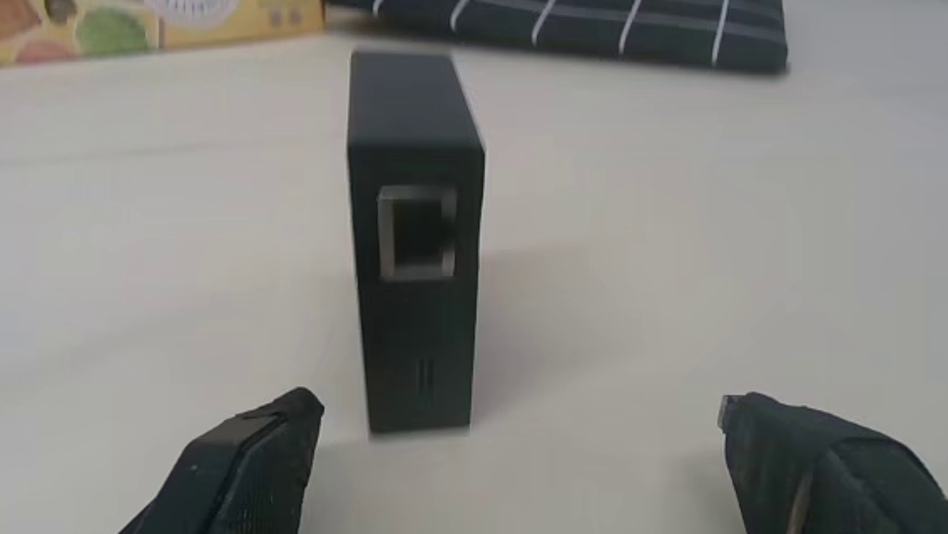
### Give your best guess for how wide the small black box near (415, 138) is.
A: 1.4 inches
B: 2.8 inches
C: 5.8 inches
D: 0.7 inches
D

